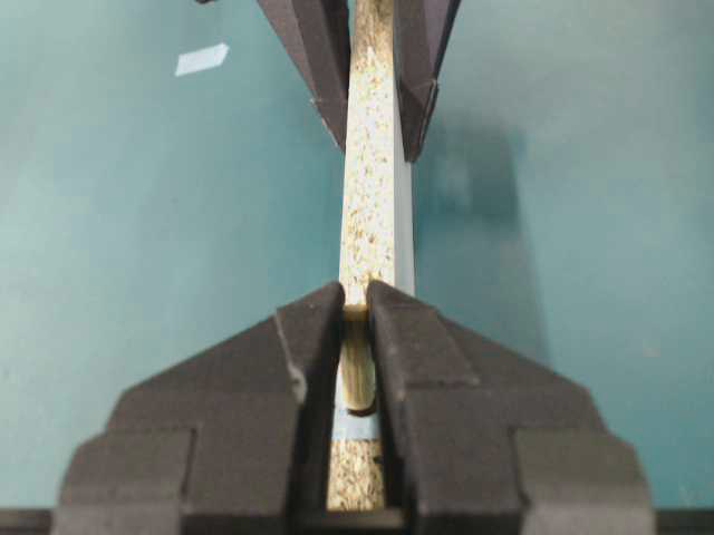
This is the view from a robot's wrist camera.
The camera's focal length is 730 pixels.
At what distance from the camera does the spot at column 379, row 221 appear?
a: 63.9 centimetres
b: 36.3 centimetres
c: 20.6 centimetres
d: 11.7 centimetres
c
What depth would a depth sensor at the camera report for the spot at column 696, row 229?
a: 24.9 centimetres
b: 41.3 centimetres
a
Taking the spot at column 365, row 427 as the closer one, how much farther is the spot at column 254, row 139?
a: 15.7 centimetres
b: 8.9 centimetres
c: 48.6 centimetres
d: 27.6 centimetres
a
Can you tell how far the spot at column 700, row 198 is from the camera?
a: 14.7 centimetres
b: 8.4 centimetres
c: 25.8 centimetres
c
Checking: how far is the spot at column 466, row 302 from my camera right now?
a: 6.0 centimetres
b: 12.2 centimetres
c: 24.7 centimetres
c
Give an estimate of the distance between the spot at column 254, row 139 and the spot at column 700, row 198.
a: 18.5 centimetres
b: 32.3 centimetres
a
